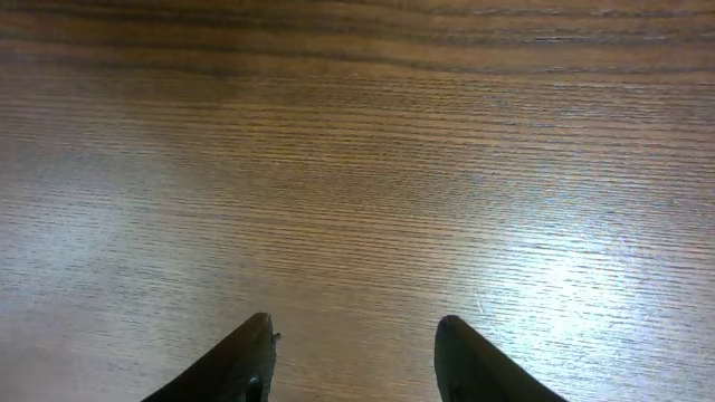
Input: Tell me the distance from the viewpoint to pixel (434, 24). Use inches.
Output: approx. 5.4 inches
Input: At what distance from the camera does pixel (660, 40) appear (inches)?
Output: approx. 5.1 inches
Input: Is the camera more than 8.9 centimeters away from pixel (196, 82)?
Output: yes
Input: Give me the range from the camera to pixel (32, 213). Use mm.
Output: approx. 195 millimeters
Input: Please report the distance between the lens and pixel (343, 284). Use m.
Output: approx. 0.183 meters
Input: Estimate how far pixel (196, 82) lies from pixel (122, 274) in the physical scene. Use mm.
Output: approx. 119 millimeters
